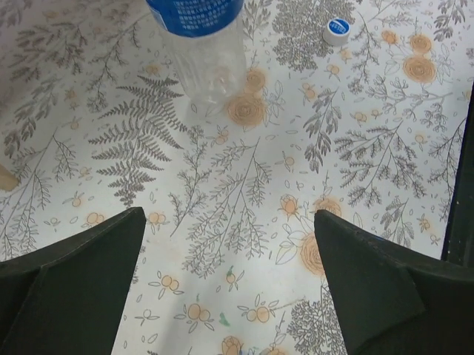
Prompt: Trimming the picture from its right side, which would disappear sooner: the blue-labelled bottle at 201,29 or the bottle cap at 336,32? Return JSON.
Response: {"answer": "the bottle cap"}

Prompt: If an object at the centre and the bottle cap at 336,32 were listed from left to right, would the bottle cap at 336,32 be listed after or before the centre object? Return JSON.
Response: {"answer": "after"}

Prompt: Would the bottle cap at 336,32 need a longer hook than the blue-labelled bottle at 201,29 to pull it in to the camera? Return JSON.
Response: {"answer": "yes"}

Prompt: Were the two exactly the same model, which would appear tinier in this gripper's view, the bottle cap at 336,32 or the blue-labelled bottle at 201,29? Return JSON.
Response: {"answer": "the bottle cap"}

